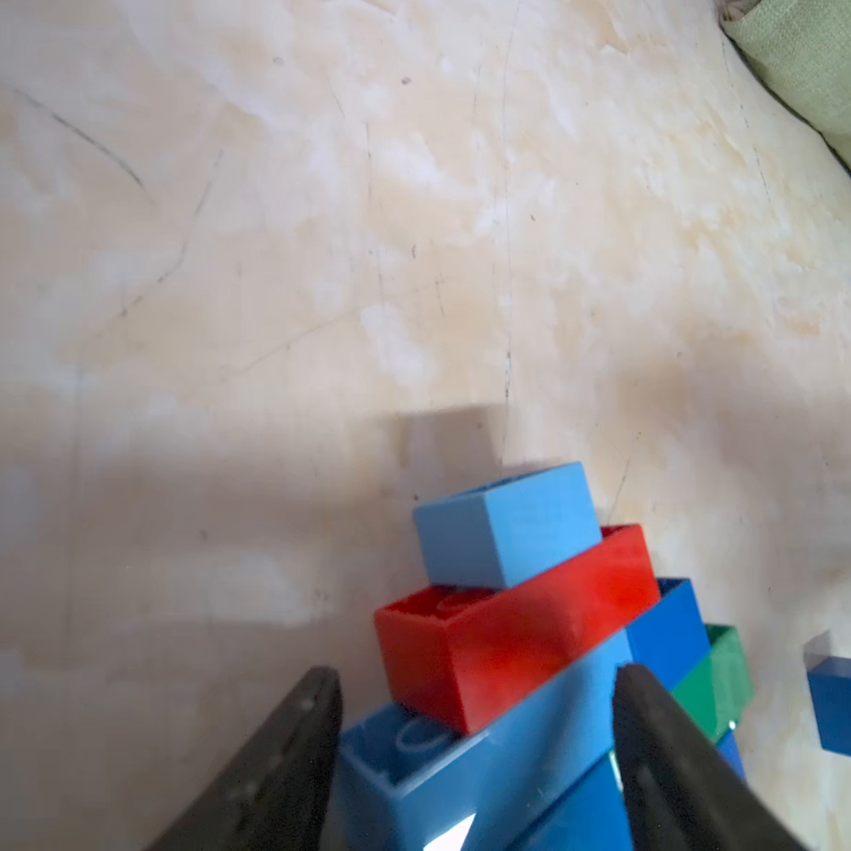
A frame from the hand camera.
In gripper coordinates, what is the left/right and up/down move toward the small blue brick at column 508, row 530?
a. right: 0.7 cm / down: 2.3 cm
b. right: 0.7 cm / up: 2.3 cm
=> b. right: 0.7 cm / up: 2.3 cm
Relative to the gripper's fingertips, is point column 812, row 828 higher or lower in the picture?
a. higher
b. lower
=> b. lower
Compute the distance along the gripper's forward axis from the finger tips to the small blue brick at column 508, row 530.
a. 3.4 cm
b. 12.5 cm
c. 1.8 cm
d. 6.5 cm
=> c. 1.8 cm
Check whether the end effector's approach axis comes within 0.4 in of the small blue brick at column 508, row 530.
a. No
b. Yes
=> a. No
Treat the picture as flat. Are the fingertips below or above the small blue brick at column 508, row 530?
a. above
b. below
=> b. below
